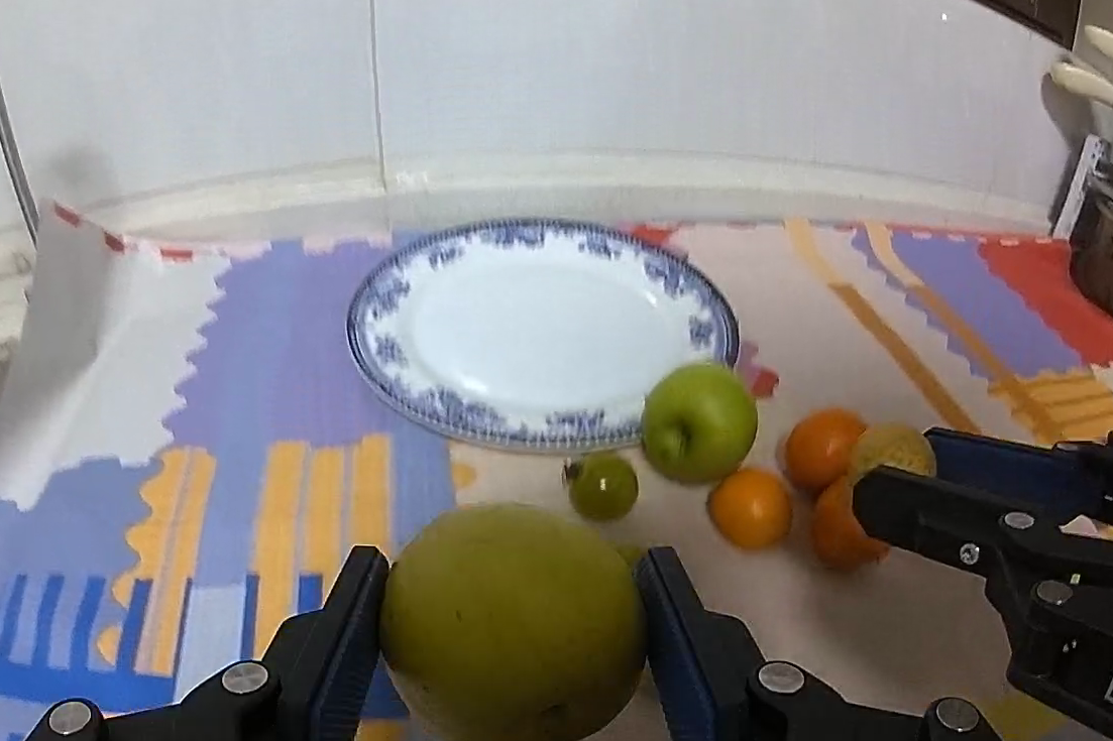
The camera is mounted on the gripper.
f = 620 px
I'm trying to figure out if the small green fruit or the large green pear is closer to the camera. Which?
The large green pear
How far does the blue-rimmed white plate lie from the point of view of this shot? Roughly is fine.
Roughly 13 in
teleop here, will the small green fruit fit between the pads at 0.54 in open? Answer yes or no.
No
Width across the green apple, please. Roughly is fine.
Roughly 2 in
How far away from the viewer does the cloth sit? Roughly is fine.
Roughly 13 in
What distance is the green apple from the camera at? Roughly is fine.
Roughly 9 in
